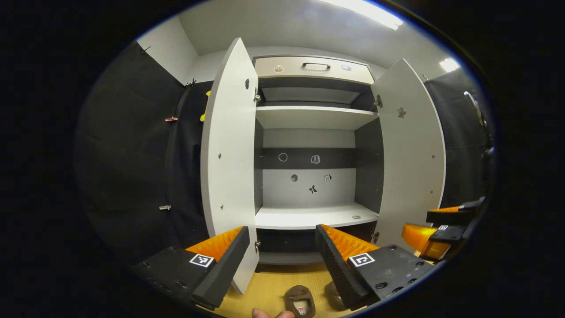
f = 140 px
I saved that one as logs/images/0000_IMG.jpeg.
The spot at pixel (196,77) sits 37 inches from the camera.
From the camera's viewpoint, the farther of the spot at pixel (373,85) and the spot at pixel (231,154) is the spot at pixel (373,85).
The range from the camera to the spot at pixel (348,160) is 28 inches.
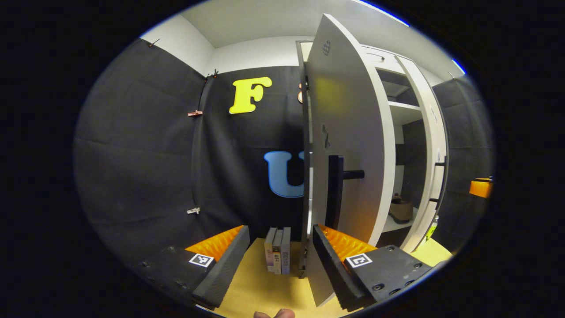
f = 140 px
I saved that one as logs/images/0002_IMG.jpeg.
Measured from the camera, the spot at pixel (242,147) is 35 inches away.
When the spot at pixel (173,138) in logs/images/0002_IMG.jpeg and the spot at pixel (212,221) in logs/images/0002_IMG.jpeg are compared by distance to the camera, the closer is the spot at pixel (173,138) in logs/images/0002_IMG.jpeg.
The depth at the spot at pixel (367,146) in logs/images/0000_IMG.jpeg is 22 inches.
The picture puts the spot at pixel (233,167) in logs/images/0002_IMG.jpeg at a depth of 34 inches.
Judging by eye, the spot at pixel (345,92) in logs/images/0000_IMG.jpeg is 23 inches from the camera.
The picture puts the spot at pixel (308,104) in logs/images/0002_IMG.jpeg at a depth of 15 inches.
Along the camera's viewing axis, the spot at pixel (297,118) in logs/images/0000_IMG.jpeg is 22 inches out.
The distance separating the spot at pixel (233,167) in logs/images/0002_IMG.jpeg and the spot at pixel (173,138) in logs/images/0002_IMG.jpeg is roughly 17 inches.
